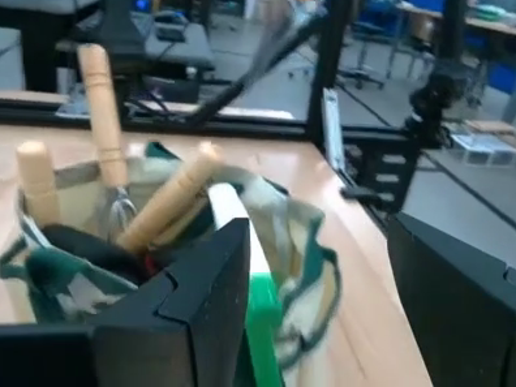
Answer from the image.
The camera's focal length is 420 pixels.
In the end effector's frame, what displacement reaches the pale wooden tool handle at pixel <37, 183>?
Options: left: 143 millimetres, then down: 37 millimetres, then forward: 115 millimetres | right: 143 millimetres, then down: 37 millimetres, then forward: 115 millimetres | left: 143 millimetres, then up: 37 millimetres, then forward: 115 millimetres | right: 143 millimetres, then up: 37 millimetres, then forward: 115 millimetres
left: 143 millimetres, then down: 37 millimetres, then forward: 115 millimetres
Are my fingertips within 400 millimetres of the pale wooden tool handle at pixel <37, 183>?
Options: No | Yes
Yes
